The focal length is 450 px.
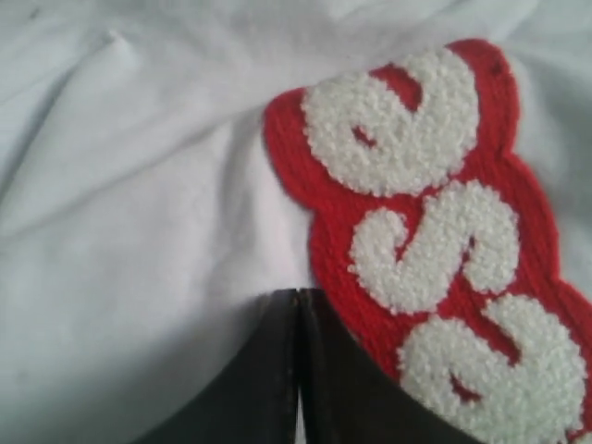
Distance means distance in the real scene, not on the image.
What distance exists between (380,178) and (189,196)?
53 mm

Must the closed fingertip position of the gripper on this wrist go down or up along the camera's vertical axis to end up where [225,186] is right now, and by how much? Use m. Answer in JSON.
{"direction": "up", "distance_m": 0.036}

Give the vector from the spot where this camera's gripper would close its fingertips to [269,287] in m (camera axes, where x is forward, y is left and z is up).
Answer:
(0.000, 0.008, 0.009)

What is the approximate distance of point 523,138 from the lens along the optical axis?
12.6cm

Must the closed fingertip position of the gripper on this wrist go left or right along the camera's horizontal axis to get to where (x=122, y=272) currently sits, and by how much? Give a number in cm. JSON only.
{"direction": "left", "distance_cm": 4.6}

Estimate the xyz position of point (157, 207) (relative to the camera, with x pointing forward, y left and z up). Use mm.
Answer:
(125, 37, -2)

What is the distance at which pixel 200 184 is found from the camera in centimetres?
12.7

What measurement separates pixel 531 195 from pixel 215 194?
0.086 m

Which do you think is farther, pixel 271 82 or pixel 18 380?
pixel 271 82

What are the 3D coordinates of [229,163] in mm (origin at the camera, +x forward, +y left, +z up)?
(129, 18, 11)

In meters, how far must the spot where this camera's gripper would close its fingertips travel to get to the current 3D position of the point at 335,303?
0.011

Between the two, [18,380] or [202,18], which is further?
[202,18]

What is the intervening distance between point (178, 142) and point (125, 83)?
26 millimetres

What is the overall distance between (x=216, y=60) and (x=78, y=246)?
0.221 feet

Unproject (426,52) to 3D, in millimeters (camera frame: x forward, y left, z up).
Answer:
(138, -40, 45)

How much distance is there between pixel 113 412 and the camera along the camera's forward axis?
11.2 cm

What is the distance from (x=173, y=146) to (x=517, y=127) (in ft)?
0.317

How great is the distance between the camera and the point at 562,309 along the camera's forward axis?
120 mm

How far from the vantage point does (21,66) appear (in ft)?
0.480

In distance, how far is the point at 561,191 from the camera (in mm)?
123

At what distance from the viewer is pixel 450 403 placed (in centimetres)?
11.7

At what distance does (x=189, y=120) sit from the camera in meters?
0.135

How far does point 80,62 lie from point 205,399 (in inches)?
4.51

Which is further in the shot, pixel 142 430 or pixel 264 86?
pixel 264 86

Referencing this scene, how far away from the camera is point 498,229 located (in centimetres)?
12.3
